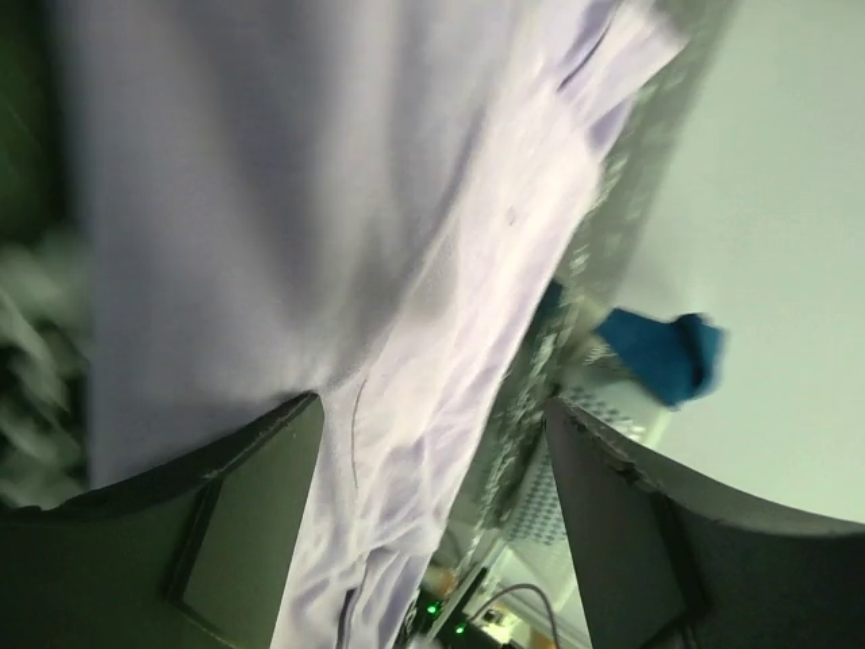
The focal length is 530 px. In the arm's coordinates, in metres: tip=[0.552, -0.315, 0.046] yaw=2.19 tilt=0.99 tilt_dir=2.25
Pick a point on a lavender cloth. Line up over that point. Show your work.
Lavender cloth: pixel (334, 195)
Going straight down, the gripper lands at: (361, 360)
Gap right in the image ≈ 0.001 m
Gap up in the image ≈ 0.056 m
Image right, in the arm's axes = (cos(yaw), sin(yaw)) = (cos(2.19), sin(2.19)) = (-0.580, 0.814)
Image up, in the arm's axes = (-sin(yaw), cos(yaw)) = (-0.814, -0.580)
Move = gap right × image right + gap up × image up = 0.001 × (-0.580, 0.814) + 0.056 × (-0.814, -0.580) = (-0.046, -0.032) m
Goal = tip + move = (0.552, -0.315) + (-0.046, -0.032) = (0.506, -0.347) m
Length of the move = √((-0.046)² + (-0.032)²) = 0.056 m
Lined up before the move (within 0.02 m)? 0.056 ≥ 0.02, so no
